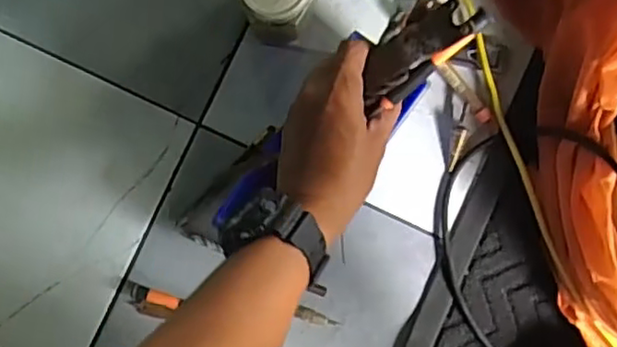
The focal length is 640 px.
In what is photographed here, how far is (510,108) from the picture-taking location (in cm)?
63.2

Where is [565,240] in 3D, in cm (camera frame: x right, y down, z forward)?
(22.2, 5.8, 57.1)

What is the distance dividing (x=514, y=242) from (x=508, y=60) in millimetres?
177

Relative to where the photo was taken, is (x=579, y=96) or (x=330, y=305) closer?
(x=579, y=96)

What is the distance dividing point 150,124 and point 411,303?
31.8 cm

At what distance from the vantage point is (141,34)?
0.66 metres

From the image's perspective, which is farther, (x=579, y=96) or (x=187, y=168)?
(x=187, y=168)

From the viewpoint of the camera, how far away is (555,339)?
601 millimetres

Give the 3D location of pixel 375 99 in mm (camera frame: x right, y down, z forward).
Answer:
(49, -55, 476)

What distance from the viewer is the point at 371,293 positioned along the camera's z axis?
25.00 inches

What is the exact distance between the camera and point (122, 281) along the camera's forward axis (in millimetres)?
646

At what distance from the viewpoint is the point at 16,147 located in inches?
26.23

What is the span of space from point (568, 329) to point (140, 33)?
0.51 metres

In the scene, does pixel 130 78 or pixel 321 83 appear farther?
pixel 130 78

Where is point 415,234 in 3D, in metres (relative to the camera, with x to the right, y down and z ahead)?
(0.104, 0.060, 0.635)

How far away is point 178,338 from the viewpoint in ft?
1.07

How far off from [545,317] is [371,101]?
0.29m

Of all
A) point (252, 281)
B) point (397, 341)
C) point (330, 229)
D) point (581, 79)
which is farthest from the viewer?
point (397, 341)

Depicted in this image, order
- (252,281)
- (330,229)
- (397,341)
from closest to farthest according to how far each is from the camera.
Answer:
(252,281), (330,229), (397,341)

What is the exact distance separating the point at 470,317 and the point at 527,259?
0.252ft

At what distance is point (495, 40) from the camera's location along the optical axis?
0.65 m

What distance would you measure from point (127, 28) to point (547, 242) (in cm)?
46.5

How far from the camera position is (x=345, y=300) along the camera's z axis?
0.63 metres
